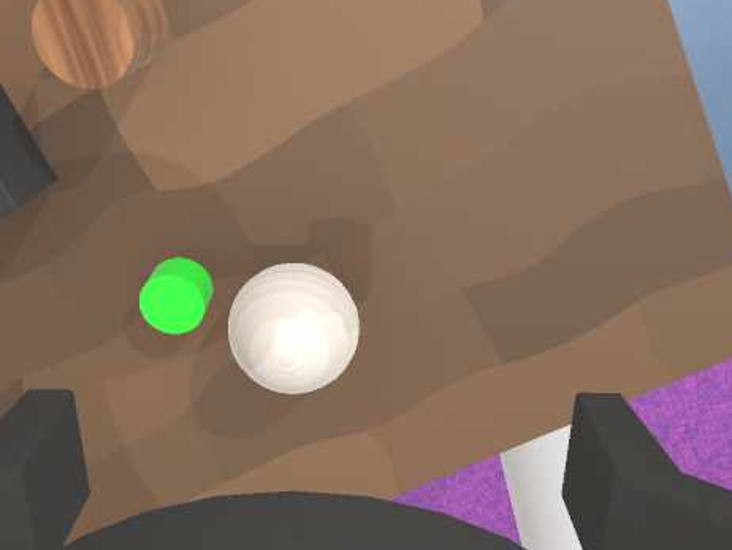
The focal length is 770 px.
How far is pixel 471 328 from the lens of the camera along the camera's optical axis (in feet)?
0.91

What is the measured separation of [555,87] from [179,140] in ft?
0.39

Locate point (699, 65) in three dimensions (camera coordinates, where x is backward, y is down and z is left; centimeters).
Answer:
(-24.1, -6.4, -10.3)

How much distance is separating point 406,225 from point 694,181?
0.10 meters

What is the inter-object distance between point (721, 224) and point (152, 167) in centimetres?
19.1

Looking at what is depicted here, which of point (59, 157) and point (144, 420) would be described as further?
point (144, 420)

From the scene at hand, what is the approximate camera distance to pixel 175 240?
0.26 metres

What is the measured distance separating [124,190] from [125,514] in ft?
0.45

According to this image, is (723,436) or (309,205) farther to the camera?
(723,436)

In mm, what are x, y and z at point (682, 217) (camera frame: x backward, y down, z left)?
(-259, -19, -106)

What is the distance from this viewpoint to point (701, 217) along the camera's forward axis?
0.26m

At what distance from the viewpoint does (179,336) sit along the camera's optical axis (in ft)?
0.91

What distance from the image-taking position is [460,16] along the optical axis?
235mm

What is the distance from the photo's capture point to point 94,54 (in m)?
0.20

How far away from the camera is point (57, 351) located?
280mm

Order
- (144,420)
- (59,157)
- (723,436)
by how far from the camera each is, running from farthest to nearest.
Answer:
(723,436)
(144,420)
(59,157)

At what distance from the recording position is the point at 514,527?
110.3 cm
